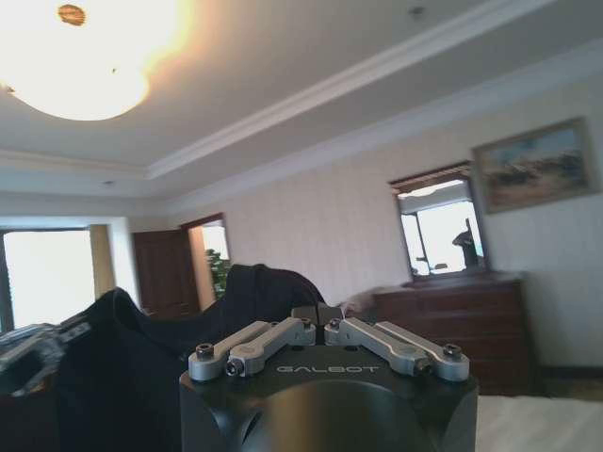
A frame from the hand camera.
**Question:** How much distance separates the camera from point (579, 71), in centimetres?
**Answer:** About 272.7 cm.

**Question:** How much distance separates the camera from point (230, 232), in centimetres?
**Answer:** About 479.9 cm.

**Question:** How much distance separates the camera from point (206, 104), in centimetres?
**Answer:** About 286.8 cm.

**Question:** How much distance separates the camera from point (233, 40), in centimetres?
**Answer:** About 210.8 cm.

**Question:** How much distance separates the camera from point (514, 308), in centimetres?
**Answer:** About 261.5 cm.

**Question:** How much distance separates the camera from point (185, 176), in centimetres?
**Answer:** About 428.0 cm.

